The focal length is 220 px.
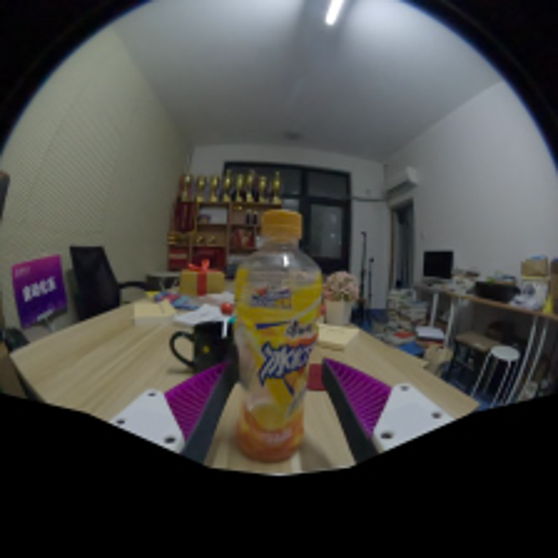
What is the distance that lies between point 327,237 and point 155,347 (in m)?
3.652

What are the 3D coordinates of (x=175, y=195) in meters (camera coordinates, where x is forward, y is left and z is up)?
(3.157, 1.723, 1.370)

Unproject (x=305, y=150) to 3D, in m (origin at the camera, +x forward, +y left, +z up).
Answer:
(3.508, -0.477, 2.336)

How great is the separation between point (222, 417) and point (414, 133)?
379.2 centimetres

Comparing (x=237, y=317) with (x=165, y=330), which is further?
(x=165, y=330)

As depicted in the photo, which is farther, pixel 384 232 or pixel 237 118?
pixel 384 232

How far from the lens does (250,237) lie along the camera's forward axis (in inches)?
132.69

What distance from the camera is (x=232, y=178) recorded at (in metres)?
3.331

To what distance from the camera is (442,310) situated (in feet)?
7.342

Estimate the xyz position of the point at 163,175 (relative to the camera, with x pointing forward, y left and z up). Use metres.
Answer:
(2.580, 1.682, 1.482)

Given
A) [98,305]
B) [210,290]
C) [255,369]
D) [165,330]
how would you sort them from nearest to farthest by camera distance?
[255,369] → [165,330] → [210,290] → [98,305]

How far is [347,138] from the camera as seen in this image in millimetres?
2940

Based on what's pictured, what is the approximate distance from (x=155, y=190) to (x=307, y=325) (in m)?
3.161

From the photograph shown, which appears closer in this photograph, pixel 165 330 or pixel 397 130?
pixel 165 330

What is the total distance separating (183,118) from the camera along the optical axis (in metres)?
2.344

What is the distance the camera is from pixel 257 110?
2.374 m

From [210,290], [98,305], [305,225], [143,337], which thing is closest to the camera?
[143,337]

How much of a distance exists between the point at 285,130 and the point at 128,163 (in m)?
2.402

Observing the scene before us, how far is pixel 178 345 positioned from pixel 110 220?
2102 millimetres

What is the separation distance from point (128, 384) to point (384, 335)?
2216mm

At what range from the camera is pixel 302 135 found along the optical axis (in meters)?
3.035

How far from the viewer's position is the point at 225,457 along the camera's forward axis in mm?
150

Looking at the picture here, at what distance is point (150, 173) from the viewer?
2.237 metres
